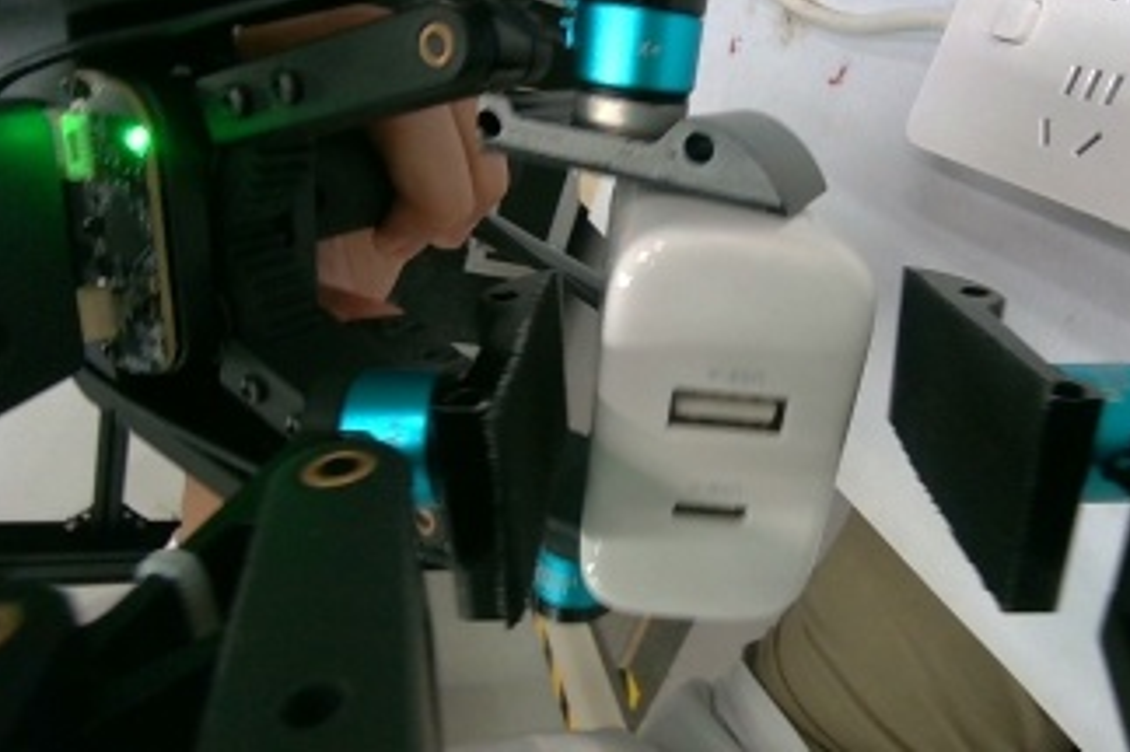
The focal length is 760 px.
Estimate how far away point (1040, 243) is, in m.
0.237
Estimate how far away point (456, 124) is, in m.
0.162
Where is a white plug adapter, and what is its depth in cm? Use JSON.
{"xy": [736, 313], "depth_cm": 6.4}
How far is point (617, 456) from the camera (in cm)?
6.9
